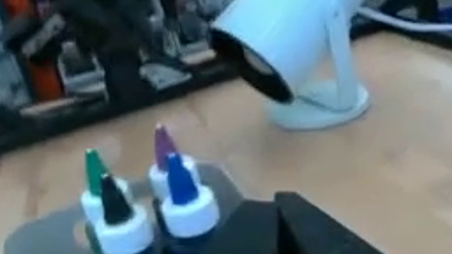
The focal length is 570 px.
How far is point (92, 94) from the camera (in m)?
0.776
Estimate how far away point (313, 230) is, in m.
0.087
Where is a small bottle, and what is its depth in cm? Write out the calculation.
Position in the image: (189, 209)
Edge pixels: (161, 216), (216, 204)
Size in pixels = sqrt((216 - 161)^2 + (216 - 204)^2) = 56 px
True size ≈ 2.8 cm
Depth = focal length * true size / size in pixels = 570 * 2.8 / 56 = 28.5 cm
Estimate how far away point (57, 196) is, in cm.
55.8
